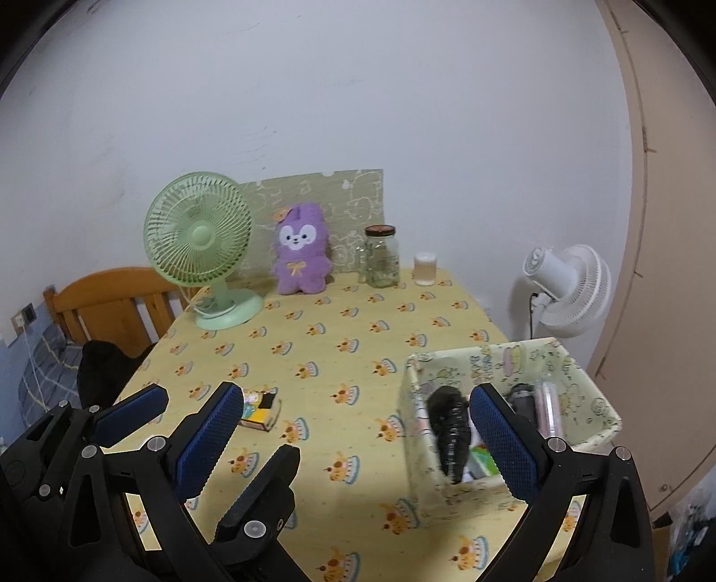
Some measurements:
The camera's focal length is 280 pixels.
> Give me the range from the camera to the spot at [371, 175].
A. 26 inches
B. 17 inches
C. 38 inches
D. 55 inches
A
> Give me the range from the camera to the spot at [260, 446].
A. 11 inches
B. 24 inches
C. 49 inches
A
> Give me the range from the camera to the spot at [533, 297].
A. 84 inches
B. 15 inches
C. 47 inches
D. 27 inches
D
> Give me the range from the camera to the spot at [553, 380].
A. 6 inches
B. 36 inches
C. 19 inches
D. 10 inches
D
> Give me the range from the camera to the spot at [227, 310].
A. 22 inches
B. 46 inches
A
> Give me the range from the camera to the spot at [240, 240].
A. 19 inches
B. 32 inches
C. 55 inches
A
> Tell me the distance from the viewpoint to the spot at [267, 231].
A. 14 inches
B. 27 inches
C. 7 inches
B
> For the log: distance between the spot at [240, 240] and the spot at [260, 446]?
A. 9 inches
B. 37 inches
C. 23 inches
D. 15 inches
D
